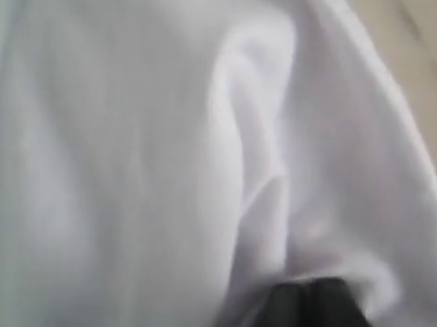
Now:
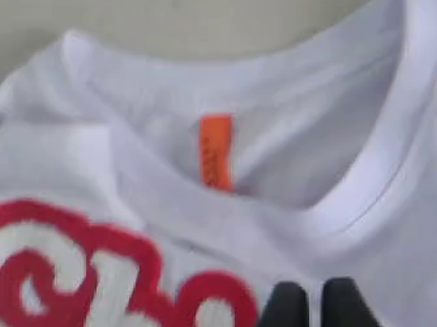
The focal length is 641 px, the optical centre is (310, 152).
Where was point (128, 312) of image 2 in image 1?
out of view
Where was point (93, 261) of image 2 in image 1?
out of view
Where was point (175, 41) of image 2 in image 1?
out of view
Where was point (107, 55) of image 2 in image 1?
out of view
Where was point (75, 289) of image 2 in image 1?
out of view
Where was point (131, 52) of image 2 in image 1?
out of view
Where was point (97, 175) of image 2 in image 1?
out of view
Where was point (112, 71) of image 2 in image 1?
out of view
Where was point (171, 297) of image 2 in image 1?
out of view
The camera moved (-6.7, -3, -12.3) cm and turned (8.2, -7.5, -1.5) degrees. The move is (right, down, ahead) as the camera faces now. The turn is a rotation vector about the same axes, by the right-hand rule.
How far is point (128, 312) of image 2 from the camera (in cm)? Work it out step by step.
Same point in image 1: out of view, so can't triangulate
Depth ≈ 27.5 cm
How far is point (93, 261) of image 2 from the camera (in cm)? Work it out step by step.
Same point in image 1: out of view, so can't triangulate
Depth ≈ 28.3 cm
